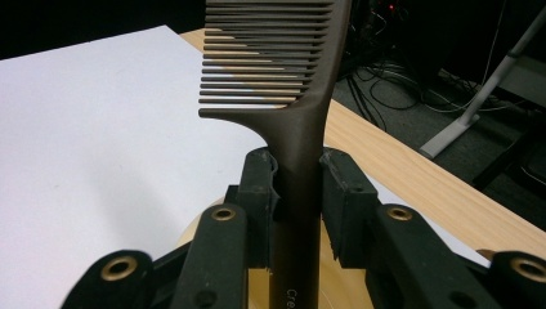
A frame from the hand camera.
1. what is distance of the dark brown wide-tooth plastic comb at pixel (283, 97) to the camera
8.7 cm
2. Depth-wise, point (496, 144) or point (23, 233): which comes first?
Point (23, 233)
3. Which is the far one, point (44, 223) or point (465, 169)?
Point (465, 169)
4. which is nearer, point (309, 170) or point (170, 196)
Point (309, 170)
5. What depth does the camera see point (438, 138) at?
127.8 cm
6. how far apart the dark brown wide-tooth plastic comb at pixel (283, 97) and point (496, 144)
163.9 cm
